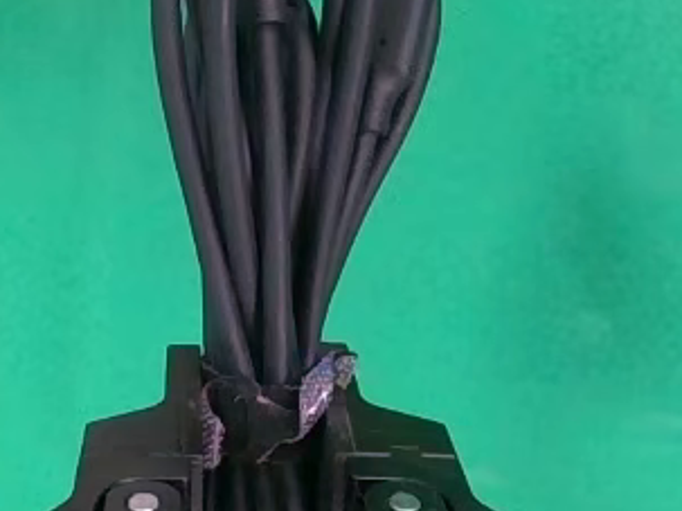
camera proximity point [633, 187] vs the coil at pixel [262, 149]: the coil at pixel [262, 149]
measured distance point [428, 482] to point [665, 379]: 160 millimeters
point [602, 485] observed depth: 276 millimeters
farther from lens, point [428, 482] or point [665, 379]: point [665, 379]
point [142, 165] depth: 317 millimeters
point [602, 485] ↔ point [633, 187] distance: 81 millimeters
